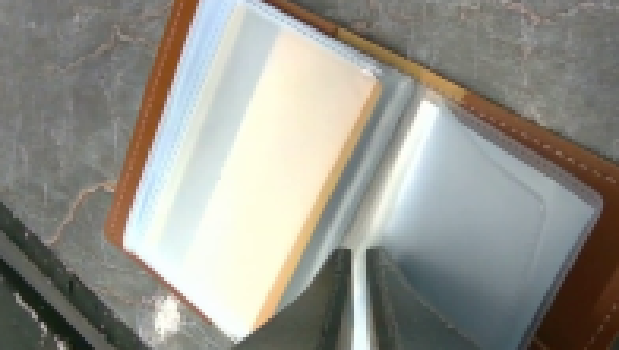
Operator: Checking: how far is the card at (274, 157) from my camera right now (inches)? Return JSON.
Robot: {"answer_in": 7}
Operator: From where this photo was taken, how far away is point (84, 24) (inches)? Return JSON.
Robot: {"answer_in": 10}
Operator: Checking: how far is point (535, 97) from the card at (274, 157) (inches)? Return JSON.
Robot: {"answer_in": 3}
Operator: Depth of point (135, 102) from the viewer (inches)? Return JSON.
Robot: {"answer_in": 9}
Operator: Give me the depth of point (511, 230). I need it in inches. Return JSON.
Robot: {"answer_in": 5}
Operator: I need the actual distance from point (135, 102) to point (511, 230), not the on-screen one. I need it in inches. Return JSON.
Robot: {"answer_in": 7}
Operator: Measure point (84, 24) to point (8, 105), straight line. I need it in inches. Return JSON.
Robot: {"answer_in": 3}
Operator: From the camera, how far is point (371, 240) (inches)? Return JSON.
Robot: {"answer_in": 6}
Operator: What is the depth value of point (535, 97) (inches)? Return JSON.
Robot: {"answer_in": 5}
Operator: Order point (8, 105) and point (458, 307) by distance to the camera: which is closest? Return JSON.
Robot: {"answer": "point (458, 307)"}
